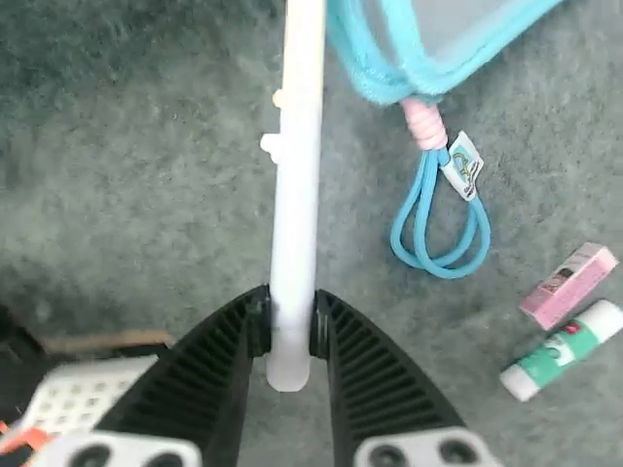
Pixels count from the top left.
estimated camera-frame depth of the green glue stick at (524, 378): 0.264 m.
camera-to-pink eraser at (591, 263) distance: 0.259 m.
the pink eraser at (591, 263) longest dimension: 0.059 m.
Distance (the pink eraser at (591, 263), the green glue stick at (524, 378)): 0.079 m.
